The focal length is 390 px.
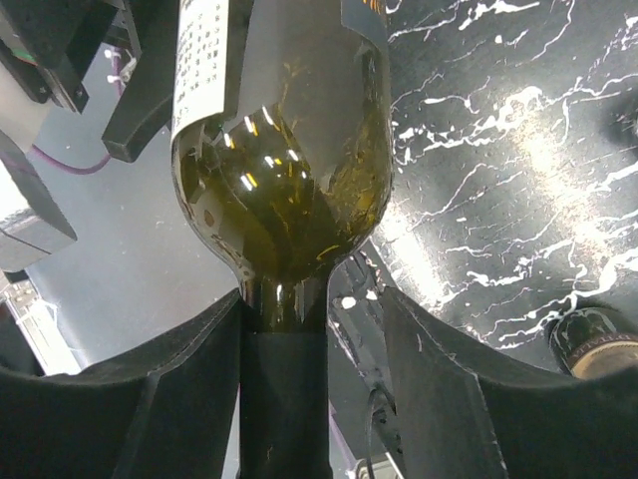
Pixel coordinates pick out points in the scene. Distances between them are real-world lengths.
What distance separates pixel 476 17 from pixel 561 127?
124 mm

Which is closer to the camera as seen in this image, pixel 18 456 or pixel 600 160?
pixel 18 456

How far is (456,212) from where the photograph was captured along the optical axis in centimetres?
38.5

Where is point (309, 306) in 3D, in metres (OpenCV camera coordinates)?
(-0.003, 0.019, 0.119)

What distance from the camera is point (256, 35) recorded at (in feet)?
0.341

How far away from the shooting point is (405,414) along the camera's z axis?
108mm

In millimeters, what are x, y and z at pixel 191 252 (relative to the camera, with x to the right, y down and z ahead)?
(-165, 12, 506)

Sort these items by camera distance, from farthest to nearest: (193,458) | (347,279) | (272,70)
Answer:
1. (347,279)
2. (272,70)
3. (193,458)

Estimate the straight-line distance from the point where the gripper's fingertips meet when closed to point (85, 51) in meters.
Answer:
0.132

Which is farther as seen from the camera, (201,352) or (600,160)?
(600,160)

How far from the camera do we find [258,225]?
4.34 inches

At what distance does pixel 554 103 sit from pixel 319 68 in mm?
321

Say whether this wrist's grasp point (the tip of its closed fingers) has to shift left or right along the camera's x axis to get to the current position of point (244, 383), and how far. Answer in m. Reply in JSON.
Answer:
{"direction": "left", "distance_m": 0.022}

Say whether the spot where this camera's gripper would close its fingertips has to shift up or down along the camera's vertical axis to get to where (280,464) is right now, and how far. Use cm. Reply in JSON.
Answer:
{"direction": "down", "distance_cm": 4.3}

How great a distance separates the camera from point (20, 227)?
4.31 inches

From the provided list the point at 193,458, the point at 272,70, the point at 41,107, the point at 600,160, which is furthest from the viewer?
the point at 600,160

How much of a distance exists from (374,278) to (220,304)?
1.060 feet

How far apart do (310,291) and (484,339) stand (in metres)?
0.338

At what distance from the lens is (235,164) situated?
105 millimetres

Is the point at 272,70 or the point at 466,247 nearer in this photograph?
the point at 272,70

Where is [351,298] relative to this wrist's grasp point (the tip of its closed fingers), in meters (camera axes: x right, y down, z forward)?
(0.038, 0.043, 0.294)

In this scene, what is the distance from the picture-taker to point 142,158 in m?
0.506

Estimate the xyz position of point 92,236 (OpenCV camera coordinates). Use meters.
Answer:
(-0.331, -0.011, 0.564)

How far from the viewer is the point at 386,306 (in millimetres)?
137

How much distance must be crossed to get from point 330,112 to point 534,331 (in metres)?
0.364

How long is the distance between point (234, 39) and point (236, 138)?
2.7cm

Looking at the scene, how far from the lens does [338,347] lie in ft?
1.504
